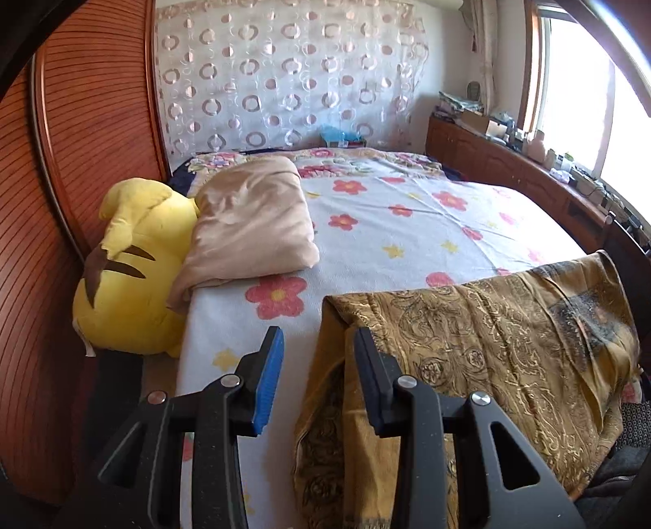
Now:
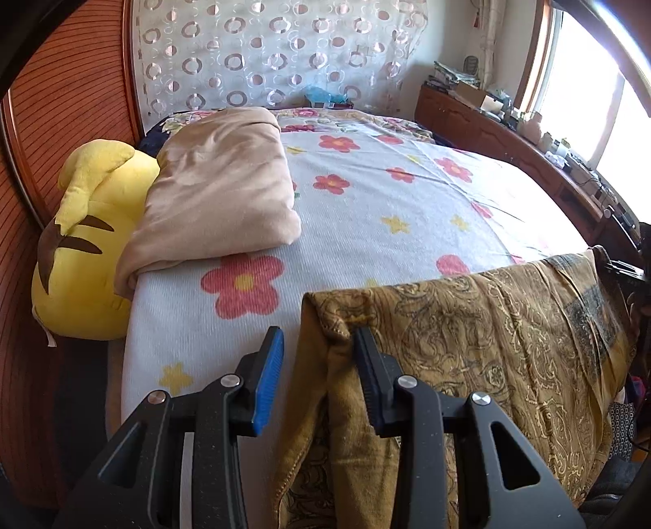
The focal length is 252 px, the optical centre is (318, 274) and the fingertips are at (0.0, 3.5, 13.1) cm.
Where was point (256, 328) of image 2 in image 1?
[287, 326]
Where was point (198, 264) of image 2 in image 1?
[242, 282]
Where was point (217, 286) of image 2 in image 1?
[258, 297]
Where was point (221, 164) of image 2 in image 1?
[255, 207]
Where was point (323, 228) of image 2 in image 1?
[336, 256]
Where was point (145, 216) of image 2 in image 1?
[197, 246]
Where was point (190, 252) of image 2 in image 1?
[238, 273]
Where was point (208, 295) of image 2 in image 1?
[251, 304]
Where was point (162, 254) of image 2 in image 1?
[215, 273]
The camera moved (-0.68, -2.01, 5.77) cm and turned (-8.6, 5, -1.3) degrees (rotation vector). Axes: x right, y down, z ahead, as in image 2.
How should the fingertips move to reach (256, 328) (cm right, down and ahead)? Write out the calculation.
Match in image 1: (287, 326)
Lens distortion: small
With the camera's turn undone = (287, 326) rotated by (8.6, -5, 1.3) degrees = (264, 287)
Disparity in y = 287 - 328 = -41 px
Pixels from centre = 287 - 274 = 13 px
Depth = (focal length * move down - pixels from centre * move ahead) / disparity = (252 * (-2.01) - 13 * 5.77) / (-41) = (-506.52 - 75.01) / (-41) = -581.53 / (-41) = 14.2 cm
Right of the camera: about -3.6 cm
Down from the camera: about 3.2 cm
Offset = (right, down, depth) - fingertips = (-3.6, 3.2, 14.2) - (0.0, 3.5, 13.1) = (-3.6, -0.3, 1.1) cm
Between the fingers? maybe
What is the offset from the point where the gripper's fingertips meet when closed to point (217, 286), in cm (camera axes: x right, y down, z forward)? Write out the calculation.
Match in image 1: (258, 297)
Lens distortion: small
With the camera's turn undone = (258, 297) rotated by (8.6, -5, 1.3) degrees = (234, 258)
Disparity in y = 258 - 286 = -28 px
Pixels from centre = 258 - 274 = -16 px
Depth = (focal length * move down - pixels from centre * move ahead) / disparity = (252 * (-2.01) - (-16) * 5.77) / (-28) = (-506.52 - (-92.32)) / (-28) = -414.2 / (-28) = 14.8 cm
Right of the camera: about -6.3 cm
Down from the camera: about 0.7 cm
Offset = (right, down, depth) - fingertips = (-6.3, 0.7, 14.8) - (0.0, 3.5, 13.1) = (-6.3, -2.8, 1.7) cm
Between the fingers? no
